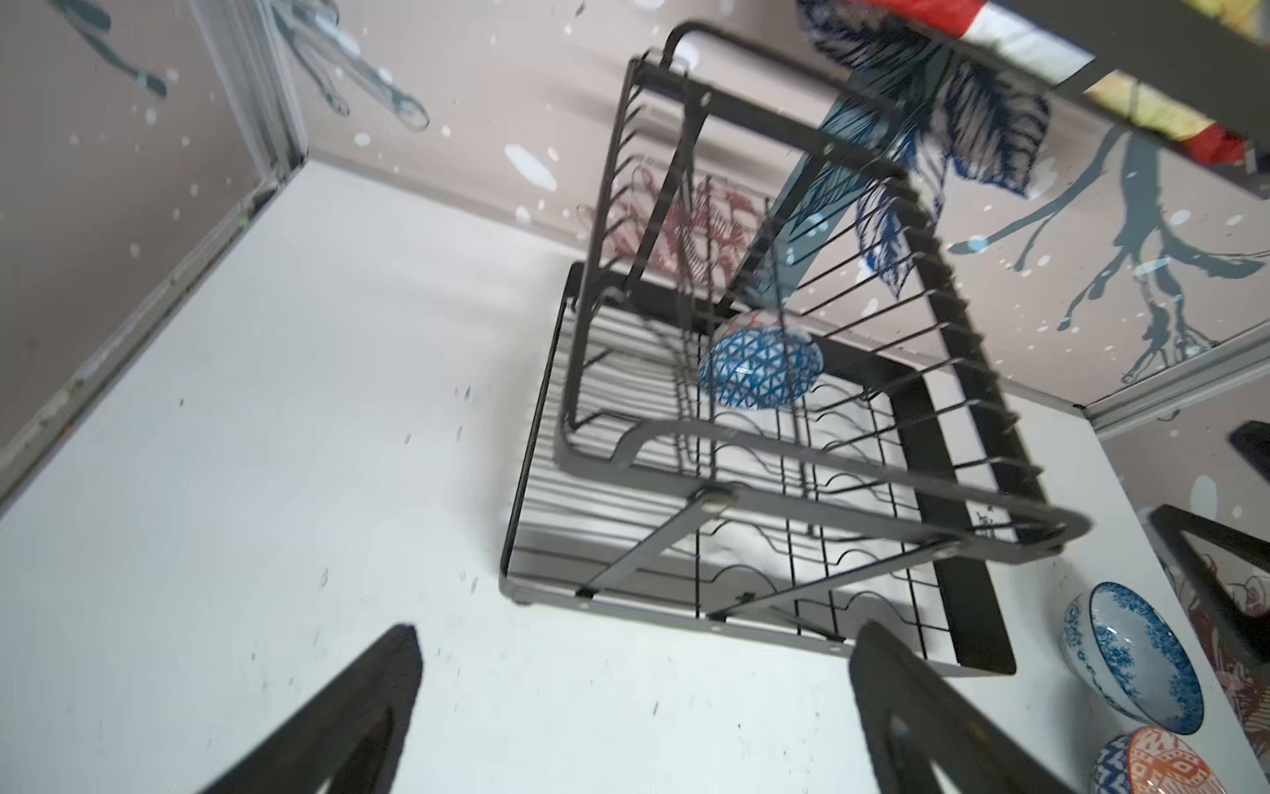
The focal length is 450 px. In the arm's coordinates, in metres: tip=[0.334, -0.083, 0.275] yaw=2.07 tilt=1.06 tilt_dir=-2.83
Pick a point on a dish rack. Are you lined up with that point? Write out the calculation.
Dish rack: at (743, 491)
Where the gripper would land, going straight down: (508, 681)
Offset right in the picture ≈ 0.049 m
Offset up in the picture ≈ 0.045 m
Picture right, in the arm's axes = (cos(yaw), sin(yaw)) = (cos(2.07), sin(2.07)) = (-0.479, 0.878)
Picture up, in the arm's axes = (-sin(yaw), cos(yaw)) = (-0.878, -0.479)
Move = offset right * picture right + offset up * picture up = 0.049 * (-0.479, 0.878) + 0.045 * (-0.878, -0.479) = (-0.063, 0.021) m
Goal = tip + move = (0.334, -0.083) + (-0.063, 0.021) = (0.271, -0.062) m
Length of the move = sqrt((-0.063)^2 + 0.021^2) = 0.066 m
Lined up (within 0.02 m)? 0.066 >= 0.02, so no
